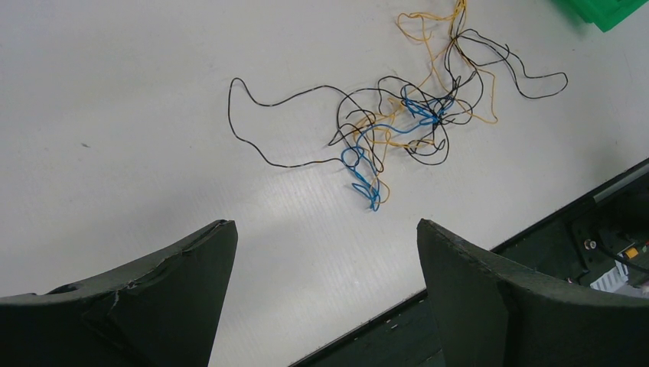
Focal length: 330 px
Question: Which is nearer in depth, pixel (x=309, y=143) or pixel (x=510, y=156)? Use a full sentence.
Answer: Between pixel (x=309, y=143) and pixel (x=510, y=156), the lens is nearest to pixel (x=309, y=143).

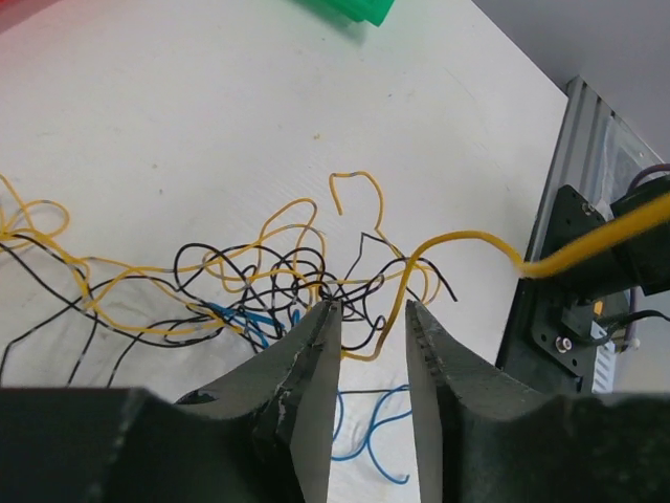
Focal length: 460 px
Question: Which is nearer in depth, pixel (x=500, y=100) or pixel (x=561, y=343)? Use a full sentence.
Answer: Between pixel (x=500, y=100) and pixel (x=561, y=343), the lens is nearest to pixel (x=561, y=343).

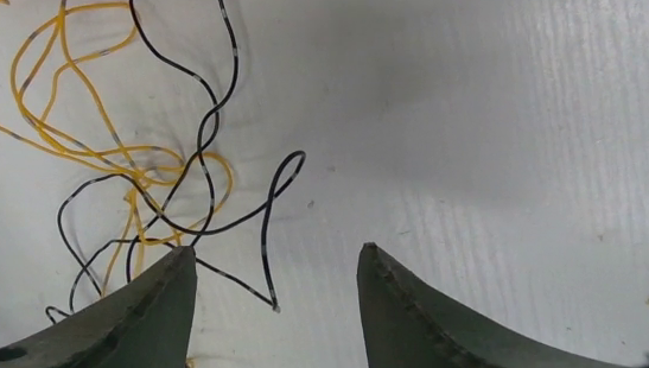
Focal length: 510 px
Question: Which is nearer in depth, pixel (x=444, y=195) or pixel (x=115, y=340)? Use a full sentence.
Answer: Between pixel (x=444, y=195) and pixel (x=115, y=340), the lens is nearest to pixel (x=115, y=340).

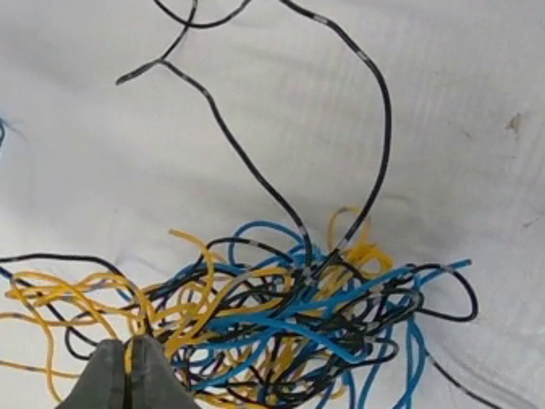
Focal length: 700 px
Question: Which is nearer in depth, pixel (x=31, y=172) or pixel (x=490, y=332)? Use a full sentence.
Answer: Between pixel (x=31, y=172) and pixel (x=490, y=332), the lens is nearest to pixel (x=490, y=332).

